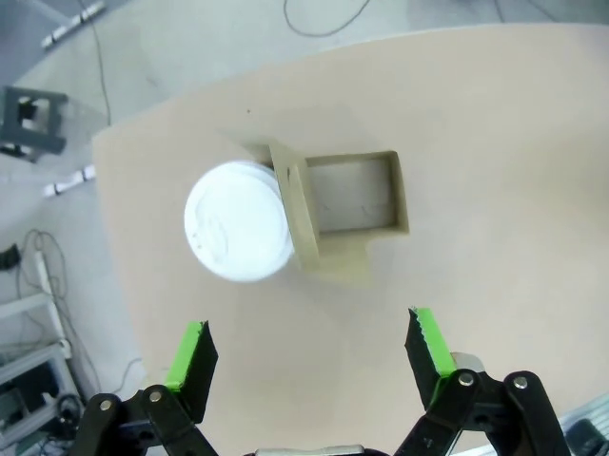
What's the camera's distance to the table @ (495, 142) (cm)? 38.3 centimeters
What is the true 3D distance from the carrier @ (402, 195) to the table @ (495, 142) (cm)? 15.1 centimeters
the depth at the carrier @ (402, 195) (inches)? 14.8 inches
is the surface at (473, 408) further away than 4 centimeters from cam yes
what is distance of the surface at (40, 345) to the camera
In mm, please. 1576 millimeters
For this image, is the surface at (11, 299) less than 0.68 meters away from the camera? no
